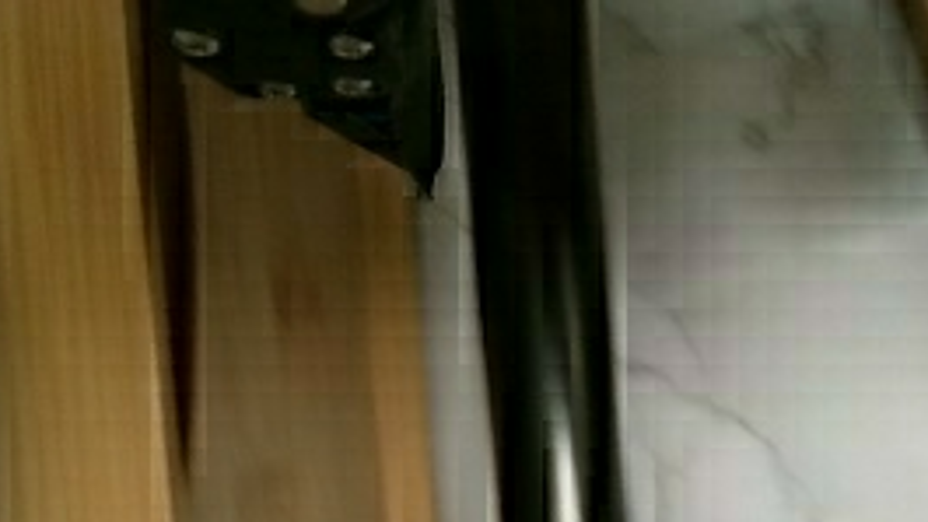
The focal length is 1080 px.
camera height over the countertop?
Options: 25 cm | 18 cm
25 cm
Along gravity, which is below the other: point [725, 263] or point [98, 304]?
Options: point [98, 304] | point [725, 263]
point [725, 263]
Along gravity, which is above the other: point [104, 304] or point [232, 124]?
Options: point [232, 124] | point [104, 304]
point [104, 304]
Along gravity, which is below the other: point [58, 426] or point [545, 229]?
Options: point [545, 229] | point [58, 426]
point [545, 229]
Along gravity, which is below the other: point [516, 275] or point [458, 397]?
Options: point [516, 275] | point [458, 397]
point [458, 397]
